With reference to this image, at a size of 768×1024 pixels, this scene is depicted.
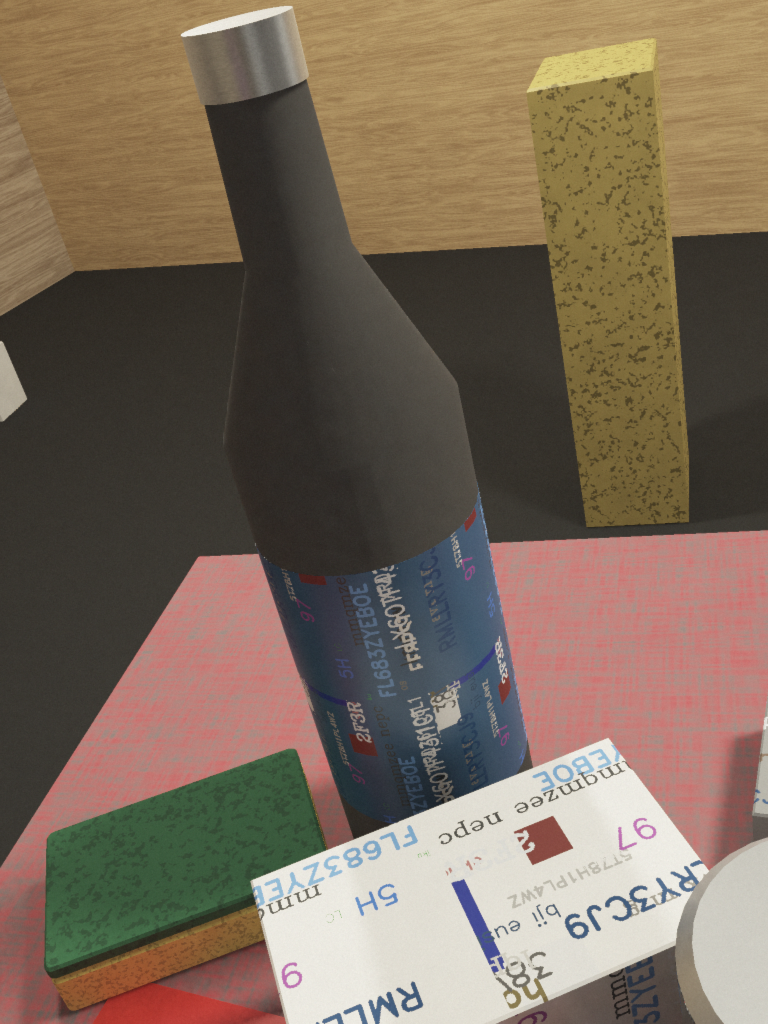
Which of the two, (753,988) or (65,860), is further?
(65,860)

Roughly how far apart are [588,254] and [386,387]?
1.554 m

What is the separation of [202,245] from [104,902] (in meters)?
3.981

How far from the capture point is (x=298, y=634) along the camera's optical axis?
0.348 meters

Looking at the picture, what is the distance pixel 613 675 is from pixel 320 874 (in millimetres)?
194

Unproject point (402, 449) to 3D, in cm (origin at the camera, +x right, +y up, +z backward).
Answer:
(0.5, 1.8, -30.5)

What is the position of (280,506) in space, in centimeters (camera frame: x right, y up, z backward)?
(-3.1, 0.2, -31.5)

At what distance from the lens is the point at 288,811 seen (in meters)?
0.415

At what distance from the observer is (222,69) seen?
0.882 feet

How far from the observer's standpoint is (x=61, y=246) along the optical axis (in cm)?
444.6

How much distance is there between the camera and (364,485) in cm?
30.5

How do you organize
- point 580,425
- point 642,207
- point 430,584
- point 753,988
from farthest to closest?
1. point 580,425
2. point 642,207
3. point 430,584
4. point 753,988

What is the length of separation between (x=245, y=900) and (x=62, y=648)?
1.822 meters

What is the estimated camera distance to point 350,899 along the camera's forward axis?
0.324 m

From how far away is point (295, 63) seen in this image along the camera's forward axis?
27.5 centimetres

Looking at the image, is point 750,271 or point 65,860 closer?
point 65,860

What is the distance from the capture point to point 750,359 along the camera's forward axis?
2516 mm
